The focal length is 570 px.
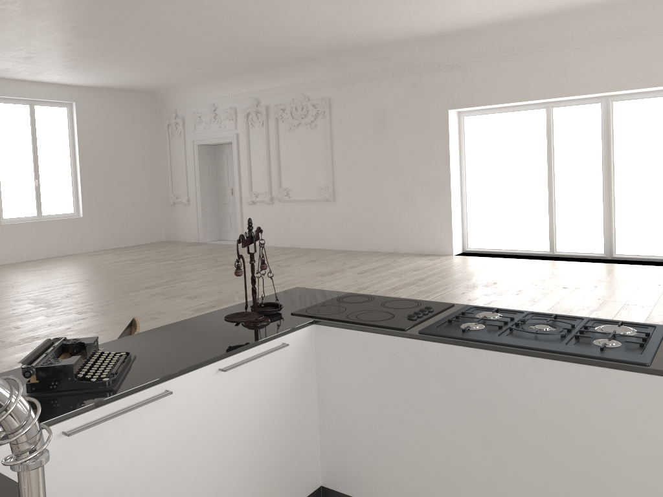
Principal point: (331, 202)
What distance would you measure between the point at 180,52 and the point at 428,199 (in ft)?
16.9

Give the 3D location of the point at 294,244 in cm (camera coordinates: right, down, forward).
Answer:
(-79, 90, 1241)

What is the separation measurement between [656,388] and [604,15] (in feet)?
26.2

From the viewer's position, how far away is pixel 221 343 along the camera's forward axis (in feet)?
7.60

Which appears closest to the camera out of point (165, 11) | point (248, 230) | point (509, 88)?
point (248, 230)

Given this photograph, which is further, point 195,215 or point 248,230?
point 195,215

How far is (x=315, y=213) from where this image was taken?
1202 centimetres

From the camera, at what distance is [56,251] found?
12681mm

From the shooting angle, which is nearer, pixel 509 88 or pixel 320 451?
pixel 320 451

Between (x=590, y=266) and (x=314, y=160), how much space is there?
5706 mm

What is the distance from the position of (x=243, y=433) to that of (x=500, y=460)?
3.25 ft

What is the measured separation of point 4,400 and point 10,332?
22.2 feet

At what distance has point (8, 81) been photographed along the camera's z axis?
11872mm

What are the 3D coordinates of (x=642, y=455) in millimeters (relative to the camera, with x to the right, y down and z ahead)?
(1012, 824, 1861)

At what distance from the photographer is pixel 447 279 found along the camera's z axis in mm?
8077

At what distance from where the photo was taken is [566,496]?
79.2 inches

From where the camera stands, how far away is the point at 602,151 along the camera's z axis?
9100mm

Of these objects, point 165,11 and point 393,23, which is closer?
point 165,11

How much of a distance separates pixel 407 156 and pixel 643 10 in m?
4.36

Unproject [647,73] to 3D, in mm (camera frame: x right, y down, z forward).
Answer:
(4571, -1873, 8288)

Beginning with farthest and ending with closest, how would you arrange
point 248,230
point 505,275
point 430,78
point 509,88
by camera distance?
point 430,78 > point 509,88 > point 505,275 > point 248,230

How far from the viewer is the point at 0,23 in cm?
786

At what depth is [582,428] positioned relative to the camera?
1.97 meters
